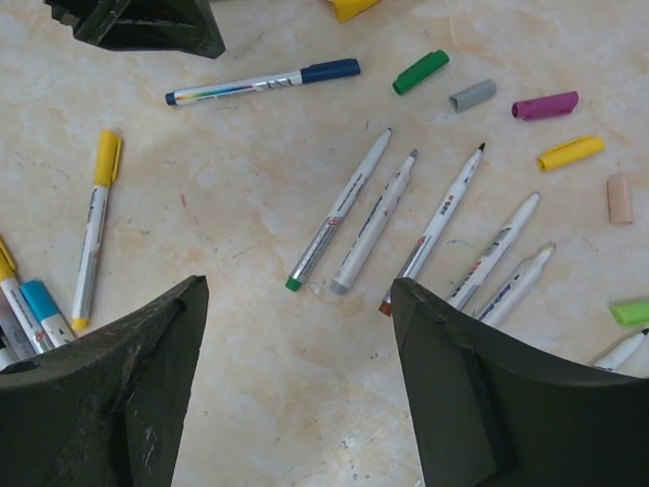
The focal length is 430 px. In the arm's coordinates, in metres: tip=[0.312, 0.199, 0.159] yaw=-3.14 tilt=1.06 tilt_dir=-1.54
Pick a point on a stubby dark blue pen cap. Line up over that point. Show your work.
Stubby dark blue pen cap: at (345, 67)
Where the gripper would land: (313, 295)
Gap right in the image ≈ 0.022 m
Gap up in the image ≈ 0.158 m
Image right, in the arm's axes = (cos(yaw), sin(yaw)) = (cos(-3.14), sin(-3.14)) = (-1.000, -0.002)
Image up, in the arm's axes = (-sin(yaw), cos(yaw)) = (0.002, -1.000)
Move = gap right × image right + gap up × image up = 0.022 × (-1.000, -0.002) + 0.158 × (0.002, -1.000) = (-0.022, -0.158) m
Target = tip + move = (0.312, 0.199) + (-0.022, -0.158) = (0.290, 0.041) m
Length of the move = √((-0.022)² + (-0.158)²) = 0.160 m
Lined up to begin with (within 0.02 m)? 0.160 ≥ 0.02, so no
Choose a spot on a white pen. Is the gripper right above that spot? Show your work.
White pen: at (386, 205)
Where the gripper would land: (313, 295)
Gap right in the image ≈ 0.048 m
Gap up in the image ≈ 0.059 m
Image right, in the arm's axes = (cos(yaw), sin(yaw)) = (cos(-3.14), sin(-3.14)) = (-1.000, -0.002)
Image up, in the arm's axes = (-sin(yaw), cos(yaw)) = (0.002, -1.000)
Move = gap right × image right + gap up × image up = 0.048 × (-1.000, -0.002) + 0.059 × (0.002, -1.000) = (-0.048, -0.059) m
Target = tip + move = (0.312, 0.199) + (-0.048, -0.059) = (0.264, 0.140) m
Length of the move = √((-0.048)² + (-0.059)²) = 0.076 m
Lined up (within 0.02 m)? 0.076 ≥ 0.02, so no
